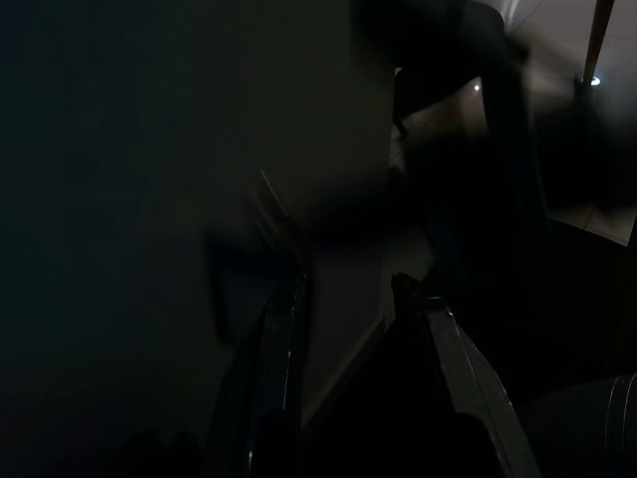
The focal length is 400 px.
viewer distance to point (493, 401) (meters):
0.069
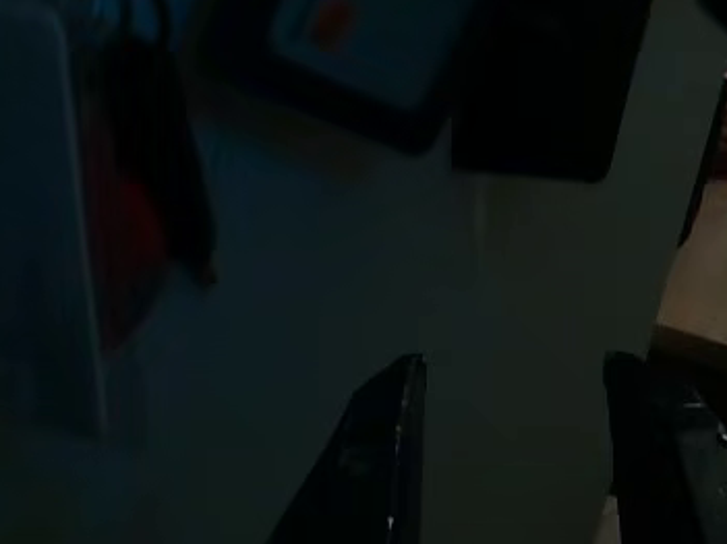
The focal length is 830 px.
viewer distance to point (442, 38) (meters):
0.230
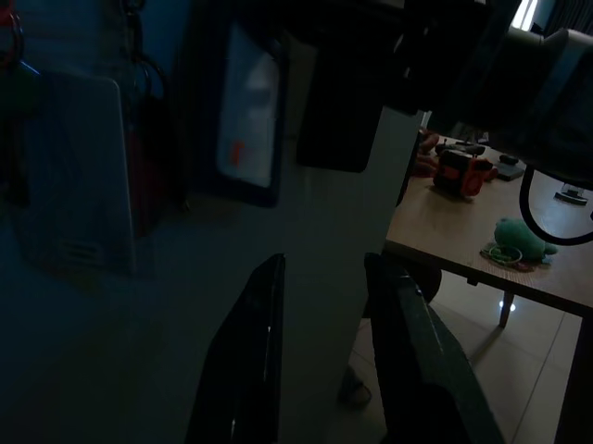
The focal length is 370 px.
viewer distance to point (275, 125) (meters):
0.225
